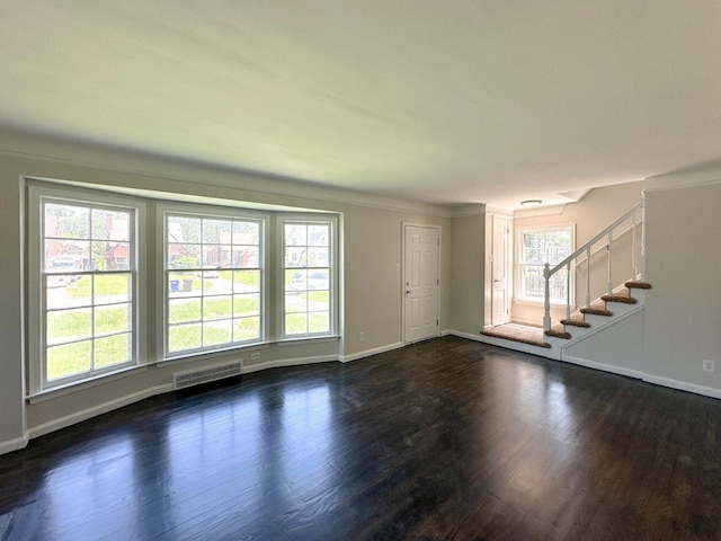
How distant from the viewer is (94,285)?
294 cm

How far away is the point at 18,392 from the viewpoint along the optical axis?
2426mm

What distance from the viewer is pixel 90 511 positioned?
1.81 m

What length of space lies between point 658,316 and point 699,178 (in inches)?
60.1

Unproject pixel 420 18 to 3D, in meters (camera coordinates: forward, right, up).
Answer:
(1.18, 0.23, 0.96)

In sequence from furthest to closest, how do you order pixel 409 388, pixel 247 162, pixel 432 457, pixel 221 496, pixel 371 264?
pixel 371 264, pixel 409 388, pixel 247 162, pixel 432 457, pixel 221 496

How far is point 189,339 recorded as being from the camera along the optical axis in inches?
143

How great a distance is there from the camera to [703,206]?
3.27 metres

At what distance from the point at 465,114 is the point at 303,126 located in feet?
3.57

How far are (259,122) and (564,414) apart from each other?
11.9 feet

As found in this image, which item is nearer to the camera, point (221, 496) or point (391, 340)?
point (221, 496)

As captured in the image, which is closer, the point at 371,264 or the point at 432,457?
the point at 432,457

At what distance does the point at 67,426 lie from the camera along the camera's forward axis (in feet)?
8.95

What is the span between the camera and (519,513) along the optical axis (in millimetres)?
1773

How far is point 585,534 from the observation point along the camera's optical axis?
1637mm

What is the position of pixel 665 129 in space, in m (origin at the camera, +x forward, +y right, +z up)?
(2.19, 2.16, 1.00)

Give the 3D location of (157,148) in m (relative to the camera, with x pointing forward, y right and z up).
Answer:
(2.60, -1.71, 1.03)

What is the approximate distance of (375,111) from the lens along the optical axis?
1.94 m

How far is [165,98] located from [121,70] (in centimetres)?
27

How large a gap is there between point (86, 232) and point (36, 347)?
1049mm

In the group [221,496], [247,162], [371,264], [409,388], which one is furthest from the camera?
[371,264]

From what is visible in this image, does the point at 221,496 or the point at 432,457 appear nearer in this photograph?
the point at 221,496

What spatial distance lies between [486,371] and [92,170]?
471 cm
